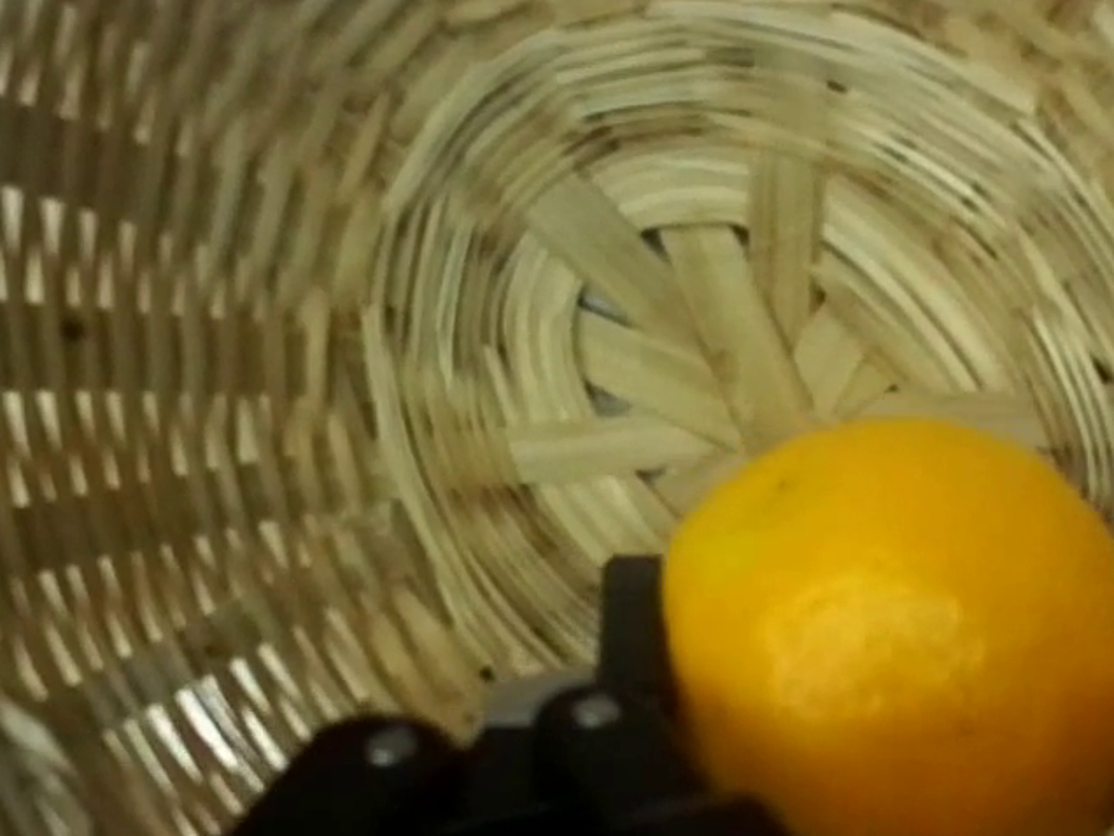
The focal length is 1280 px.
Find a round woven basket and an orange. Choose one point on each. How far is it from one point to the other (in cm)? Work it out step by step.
Round woven basket: pixel (44, 391), depth ≈ 14.2 cm
Orange: pixel (904, 621), depth ≈ 12.6 cm
Difference across the image ≈ 9.5 cm
Depth difference = 14.2 - 12.6 = 1.6 cm
Total distance = sqrt(difference across the image^2 + depth difference^2) = sqrt(9.5^2 + 1.6^2) = 9.6 cm
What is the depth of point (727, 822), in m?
0.098
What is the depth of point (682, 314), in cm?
17.0
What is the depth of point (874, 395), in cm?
17.1
